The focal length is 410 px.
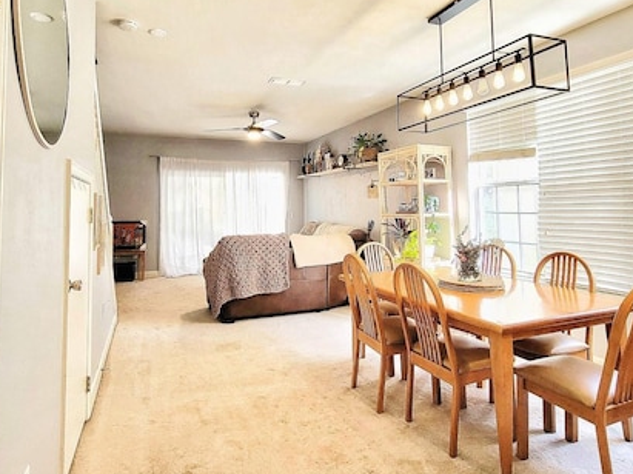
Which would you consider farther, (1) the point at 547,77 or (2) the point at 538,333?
(1) the point at 547,77

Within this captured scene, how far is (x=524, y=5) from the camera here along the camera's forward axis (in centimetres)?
307

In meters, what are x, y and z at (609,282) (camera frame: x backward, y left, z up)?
(-3.26, -2.22, -0.36)

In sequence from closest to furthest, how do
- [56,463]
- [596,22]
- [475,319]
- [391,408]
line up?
[56,463] < [475,319] < [391,408] < [596,22]

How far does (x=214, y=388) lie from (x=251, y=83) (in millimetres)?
3439

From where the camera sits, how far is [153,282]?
7.14 m

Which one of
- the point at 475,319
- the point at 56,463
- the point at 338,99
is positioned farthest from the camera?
the point at 338,99

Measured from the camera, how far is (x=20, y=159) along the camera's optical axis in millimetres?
1147

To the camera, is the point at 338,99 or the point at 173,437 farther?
the point at 338,99

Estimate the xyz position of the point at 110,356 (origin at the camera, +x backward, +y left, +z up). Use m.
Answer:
(-3.36, 1.75, -1.02)

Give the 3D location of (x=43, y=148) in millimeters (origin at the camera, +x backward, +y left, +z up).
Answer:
(-1414, 948, 302)

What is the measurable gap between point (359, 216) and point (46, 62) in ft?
18.5

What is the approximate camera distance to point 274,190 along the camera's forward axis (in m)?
8.62

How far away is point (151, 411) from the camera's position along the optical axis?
2.43 metres

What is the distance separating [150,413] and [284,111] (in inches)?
185

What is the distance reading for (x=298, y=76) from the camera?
4.56 m

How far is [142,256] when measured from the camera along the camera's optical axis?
7424 millimetres

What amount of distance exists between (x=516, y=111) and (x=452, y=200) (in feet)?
3.55

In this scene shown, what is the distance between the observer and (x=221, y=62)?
13.5ft

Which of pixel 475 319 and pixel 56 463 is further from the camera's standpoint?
pixel 475 319

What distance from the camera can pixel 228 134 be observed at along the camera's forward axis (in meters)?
7.76

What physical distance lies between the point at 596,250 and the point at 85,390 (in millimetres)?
3736

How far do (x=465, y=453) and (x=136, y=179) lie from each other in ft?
24.1
